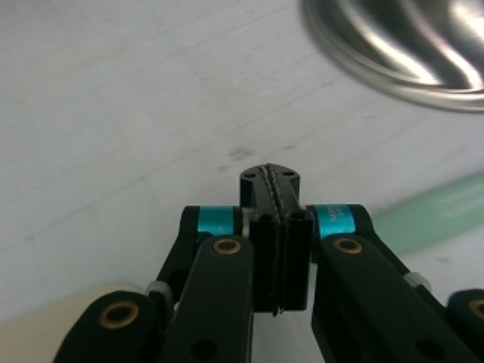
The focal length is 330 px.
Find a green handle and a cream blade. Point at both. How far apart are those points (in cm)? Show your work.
Green handle: pixel (459, 204), depth: about 12.2 cm
Cream blade: pixel (26, 341), depth: about 10.8 cm
Difference across the image: about 15.9 cm
Depth difference = 12.2 - 10.8 = 1.4 cm
Distance = sqrt(difference across the image^2 + depth difference^2) = sqrt(15.9^2 + 1.4^2) = 16.0 cm
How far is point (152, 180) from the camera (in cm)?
13.5
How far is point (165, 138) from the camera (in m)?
0.145
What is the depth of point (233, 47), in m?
0.169
